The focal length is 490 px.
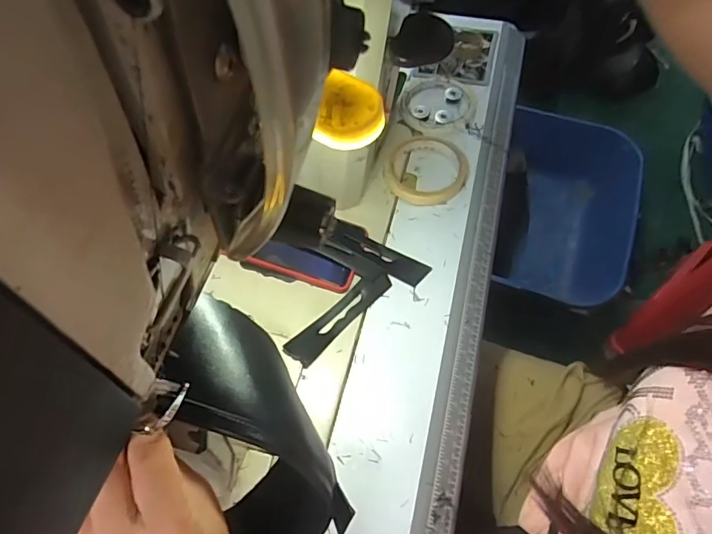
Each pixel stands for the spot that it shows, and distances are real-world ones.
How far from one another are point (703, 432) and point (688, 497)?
1.36 inches

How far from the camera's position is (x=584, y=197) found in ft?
4.63

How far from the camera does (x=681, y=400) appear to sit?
27.4cm

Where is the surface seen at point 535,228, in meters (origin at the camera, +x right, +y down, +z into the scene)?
(0.505, -0.109, 1.377)

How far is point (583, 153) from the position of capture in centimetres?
142.7

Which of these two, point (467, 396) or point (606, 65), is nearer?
point (467, 396)

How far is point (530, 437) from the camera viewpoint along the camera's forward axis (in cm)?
53.6

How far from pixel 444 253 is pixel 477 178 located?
0.11 meters

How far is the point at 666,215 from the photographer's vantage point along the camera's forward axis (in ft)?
4.55

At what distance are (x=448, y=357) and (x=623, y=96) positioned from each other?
5.087 ft

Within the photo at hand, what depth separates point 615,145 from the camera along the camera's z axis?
4.677 ft

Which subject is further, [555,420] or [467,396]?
[555,420]

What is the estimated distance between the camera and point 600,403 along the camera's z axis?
539 mm

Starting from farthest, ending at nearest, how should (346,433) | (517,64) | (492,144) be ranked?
(517,64) > (492,144) > (346,433)

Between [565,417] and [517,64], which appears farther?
[517,64]

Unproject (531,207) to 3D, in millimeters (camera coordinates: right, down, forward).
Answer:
(500, -168, 1391)

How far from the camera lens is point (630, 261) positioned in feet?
4.33

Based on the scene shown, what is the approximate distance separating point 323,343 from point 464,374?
13.5 centimetres

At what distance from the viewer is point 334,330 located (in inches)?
18.45

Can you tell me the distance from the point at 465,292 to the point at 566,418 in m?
0.19

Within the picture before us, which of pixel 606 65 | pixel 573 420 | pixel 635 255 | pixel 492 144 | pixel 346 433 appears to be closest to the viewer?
pixel 346 433

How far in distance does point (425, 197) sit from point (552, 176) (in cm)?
103.3

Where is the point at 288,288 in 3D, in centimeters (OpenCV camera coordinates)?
(-6.7, 2.1, 49.1)
